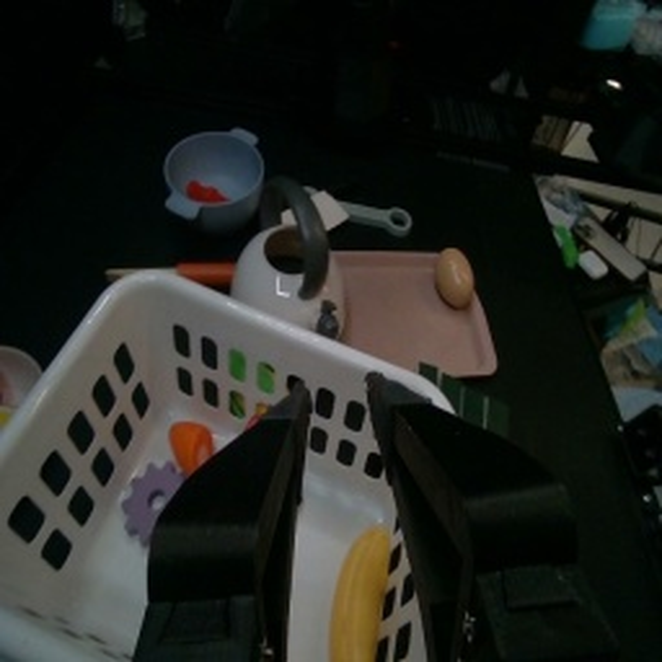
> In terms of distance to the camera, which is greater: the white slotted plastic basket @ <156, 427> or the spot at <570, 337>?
the spot at <570, 337>
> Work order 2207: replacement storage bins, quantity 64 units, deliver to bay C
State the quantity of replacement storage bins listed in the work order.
The work order lists 64 units.
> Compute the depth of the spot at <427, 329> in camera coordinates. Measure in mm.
491 mm
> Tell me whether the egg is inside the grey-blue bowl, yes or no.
No, the egg is on the pink tray.
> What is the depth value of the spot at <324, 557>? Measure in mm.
338 mm
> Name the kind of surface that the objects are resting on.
A dark, flat tabletop
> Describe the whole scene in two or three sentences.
A black gripper reaches over a white plastic basket that holds a yellow banana, a purple gear-shaped piece and an orange item. Behind the basket are a white kettle with a dark handle, a pink tray with a brown egg on it, and a grey-blue bowl with something red inside. The scene is dimly lit, with assorted clutter off to the right.
